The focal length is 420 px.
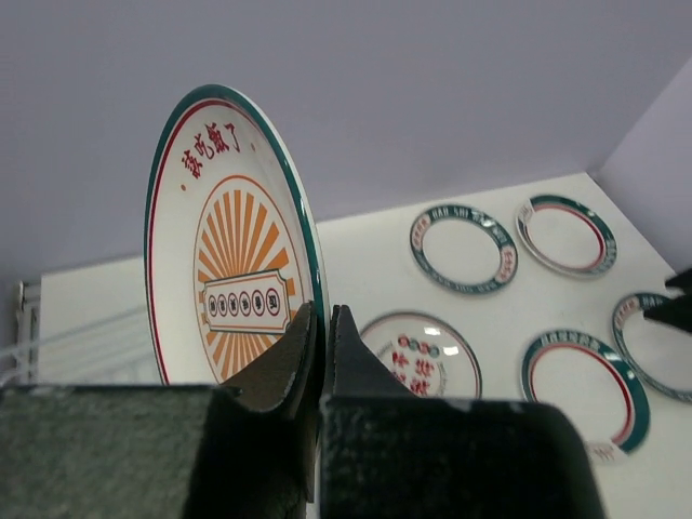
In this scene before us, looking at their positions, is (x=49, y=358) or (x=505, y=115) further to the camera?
(x=505, y=115)

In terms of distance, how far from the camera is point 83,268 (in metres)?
0.668

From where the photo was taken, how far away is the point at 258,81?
1.685 feet

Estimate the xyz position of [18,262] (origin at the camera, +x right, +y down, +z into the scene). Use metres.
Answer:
(-0.478, 0.000, 0.614)

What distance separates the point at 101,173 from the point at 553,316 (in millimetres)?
731

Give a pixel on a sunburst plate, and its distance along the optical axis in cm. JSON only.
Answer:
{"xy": [233, 215], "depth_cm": 19.3}

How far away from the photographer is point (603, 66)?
27.15 inches

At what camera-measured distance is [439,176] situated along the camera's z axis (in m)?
0.777

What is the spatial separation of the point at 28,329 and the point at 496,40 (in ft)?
2.609

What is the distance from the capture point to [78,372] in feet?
1.924

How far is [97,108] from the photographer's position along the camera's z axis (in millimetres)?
475

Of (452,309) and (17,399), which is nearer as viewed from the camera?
(17,399)

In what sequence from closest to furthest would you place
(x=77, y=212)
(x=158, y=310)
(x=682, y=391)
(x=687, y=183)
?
(x=158, y=310) < (x=77, y=212) < (x=682, y=391) < (x=687, y=183)

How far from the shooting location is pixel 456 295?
28.80 inches

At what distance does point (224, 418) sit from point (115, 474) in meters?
0.011

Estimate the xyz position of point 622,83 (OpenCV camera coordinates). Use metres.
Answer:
(0.491, -0.316, 0.740)

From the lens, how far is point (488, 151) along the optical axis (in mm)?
767

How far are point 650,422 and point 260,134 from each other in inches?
29.29
